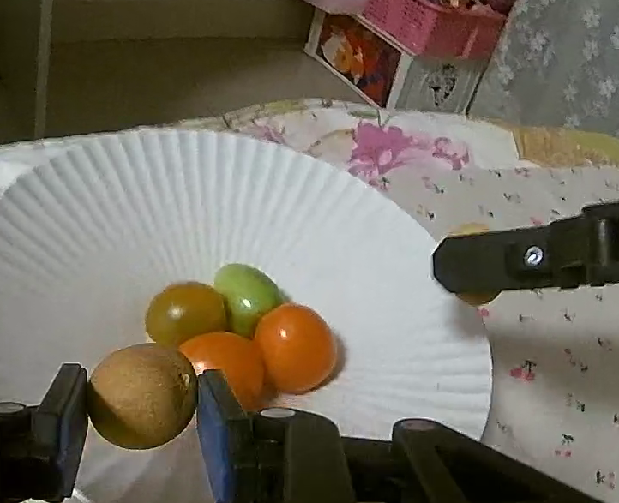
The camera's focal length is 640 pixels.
(1) Say the depth of the surface at 454,272.
Solution: 20.0cm.
(2) Tell me the distance from the camera to the surface at 432,36.
Solution: 115.0cm.
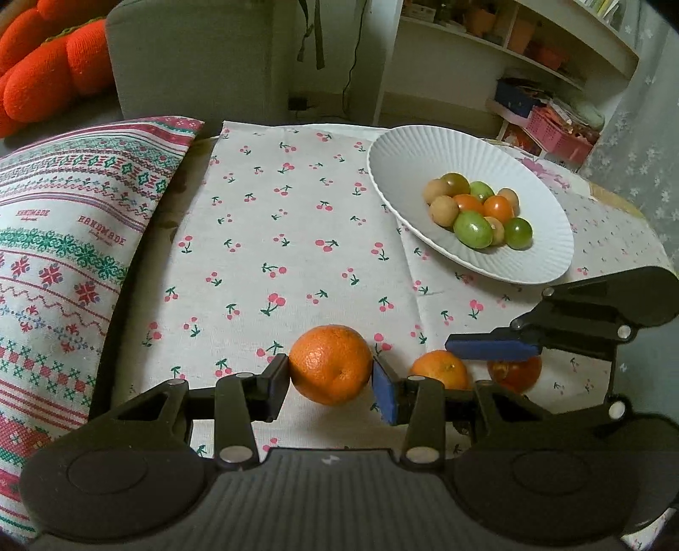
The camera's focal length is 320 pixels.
(3) Say the depth of the surface at 393,443.
Solution: 16.8cm.
(4) Tell me the distance from the camera to the surface at 491,100.
Solution: 108.0cm.
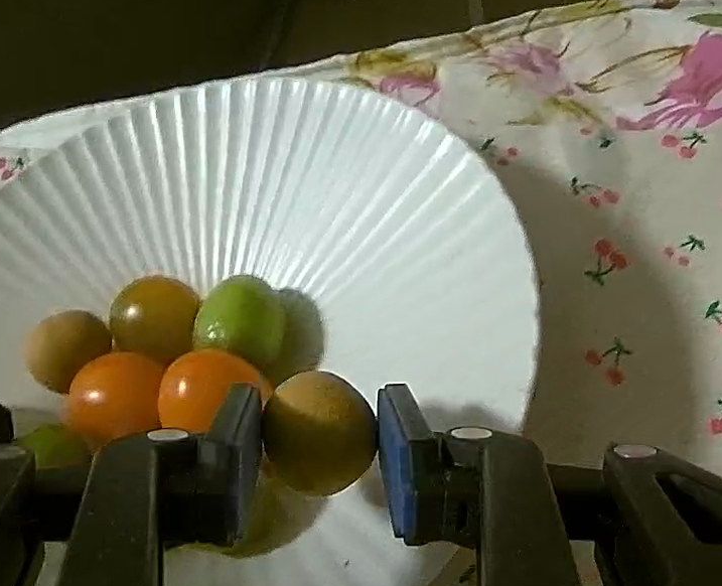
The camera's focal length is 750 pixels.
(5) Say the depth of the surface at 544,413.
Solution: 21.2cm.
(6) Tell me the distance from the camera to the surface at 187,499.
Solution: 9.7cm.
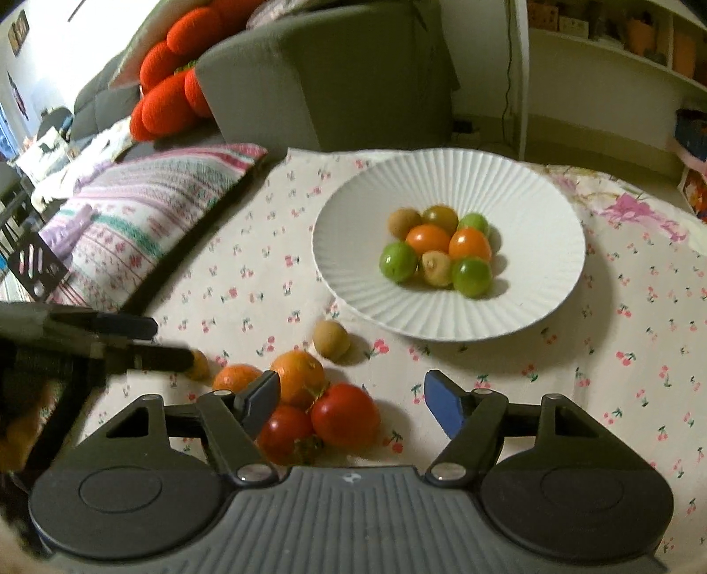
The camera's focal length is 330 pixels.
(7) Say the depth of the surface at 264,267.
Solution: 30.9cm.
(8) Tell me the distance from the camera to the surface at 616,363.
Solution: 18.1cm.
